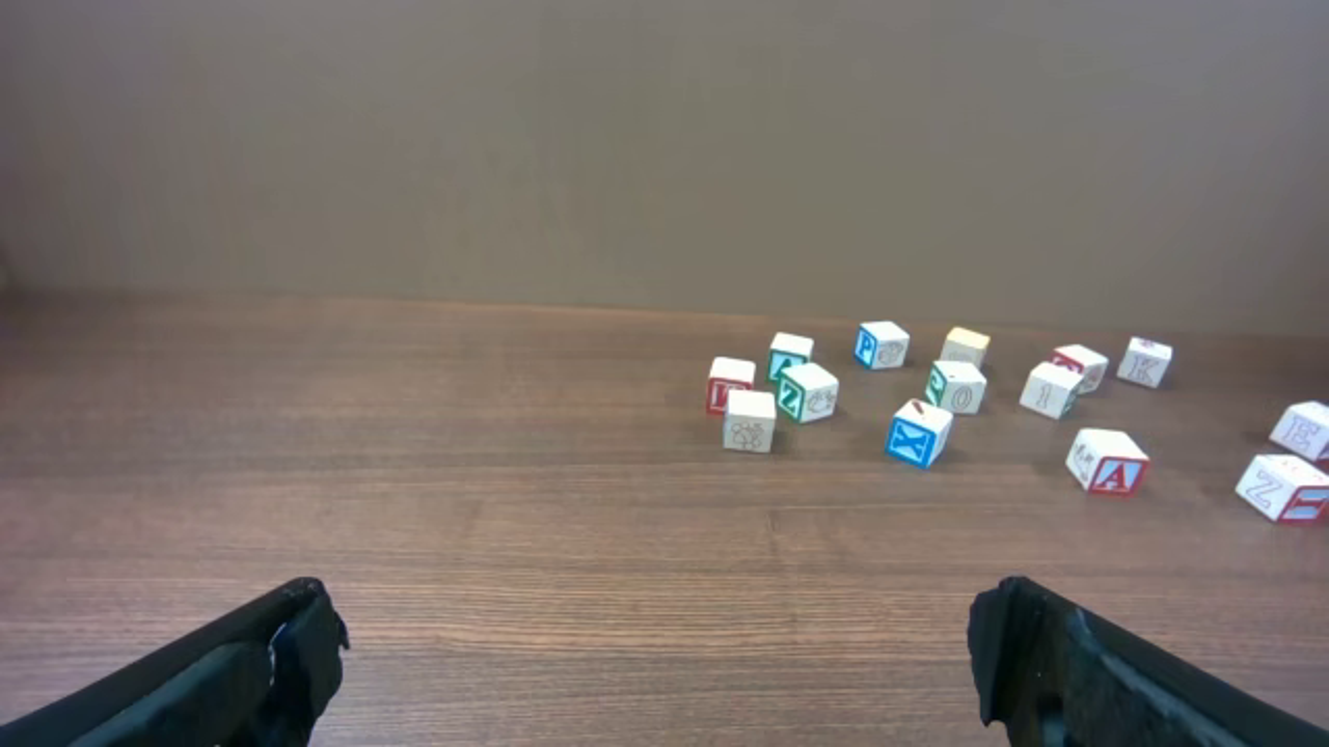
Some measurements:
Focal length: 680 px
Report the depth value at the blue-marked cube at (920, 426). A rough figure will do. 43 centimetres
how wide the blue-marked cube at (920, 426) is? A rough figure will do. 4 centimetres
